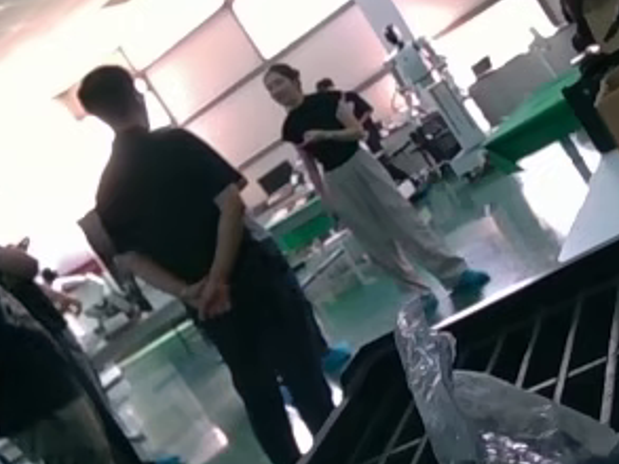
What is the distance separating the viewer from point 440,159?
669.3cm

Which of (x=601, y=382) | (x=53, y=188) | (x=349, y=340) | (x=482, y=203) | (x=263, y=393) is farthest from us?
(x=53, y=188)

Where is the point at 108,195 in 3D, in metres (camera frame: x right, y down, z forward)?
(-0.617, -0.119, 2.680)

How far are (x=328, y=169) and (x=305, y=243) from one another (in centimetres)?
260.1

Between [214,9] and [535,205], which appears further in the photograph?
[214,9]

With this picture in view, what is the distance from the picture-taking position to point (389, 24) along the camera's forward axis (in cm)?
694.1

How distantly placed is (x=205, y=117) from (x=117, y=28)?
1115 mm

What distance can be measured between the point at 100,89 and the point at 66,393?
3.254 ft

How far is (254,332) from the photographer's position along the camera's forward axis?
2.709 m

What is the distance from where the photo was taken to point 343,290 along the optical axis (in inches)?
233.05

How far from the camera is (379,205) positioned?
4.001m

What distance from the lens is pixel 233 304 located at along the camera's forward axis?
2675mm

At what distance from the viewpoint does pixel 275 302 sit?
2.714 m

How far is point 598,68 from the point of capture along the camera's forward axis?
1.738 m

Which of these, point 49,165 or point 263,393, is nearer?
point 263,393

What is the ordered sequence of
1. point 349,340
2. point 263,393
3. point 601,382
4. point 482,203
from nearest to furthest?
point 601,382
point 263,393
point 349,340
point 482,203

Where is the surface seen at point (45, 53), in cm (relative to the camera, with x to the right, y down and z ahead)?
(-225.3, -154.7, 738.6)

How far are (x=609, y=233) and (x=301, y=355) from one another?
172.4 cm

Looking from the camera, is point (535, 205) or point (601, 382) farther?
point (535, 205)

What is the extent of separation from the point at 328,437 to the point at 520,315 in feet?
0.654

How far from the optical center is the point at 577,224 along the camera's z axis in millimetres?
1286

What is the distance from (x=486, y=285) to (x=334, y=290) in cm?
212.8

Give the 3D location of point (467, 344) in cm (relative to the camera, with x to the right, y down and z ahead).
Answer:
(14.3, 10.2, 74.4)
